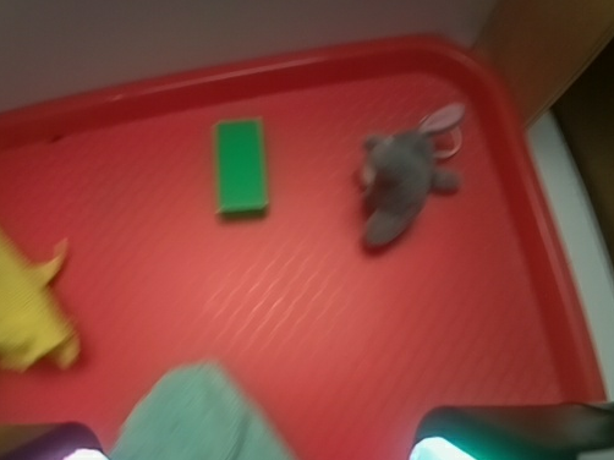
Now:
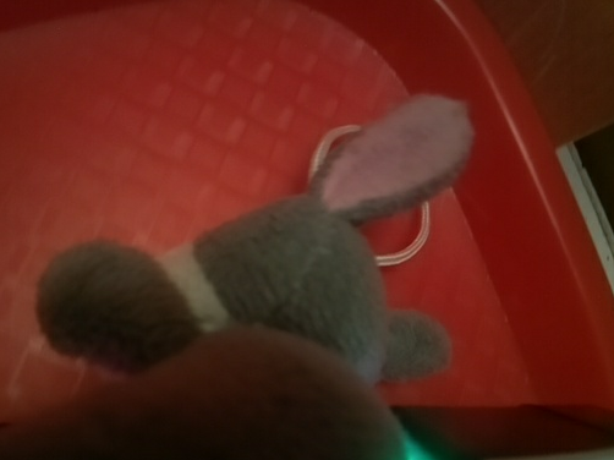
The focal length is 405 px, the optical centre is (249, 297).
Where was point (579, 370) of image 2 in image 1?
[521, 202]
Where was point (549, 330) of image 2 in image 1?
[512, 189]
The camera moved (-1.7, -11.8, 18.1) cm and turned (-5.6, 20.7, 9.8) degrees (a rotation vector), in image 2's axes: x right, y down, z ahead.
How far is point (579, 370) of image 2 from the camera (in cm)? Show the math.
In image 1: (521, 202)
Lens distortion: too large to triangulate
Estimated depth ~ 8.8 cm
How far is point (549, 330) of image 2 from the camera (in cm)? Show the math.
In image 1: (512, 189)
Lens distortion: too large to triangulate
Estimated depth ~ 9.0 cm
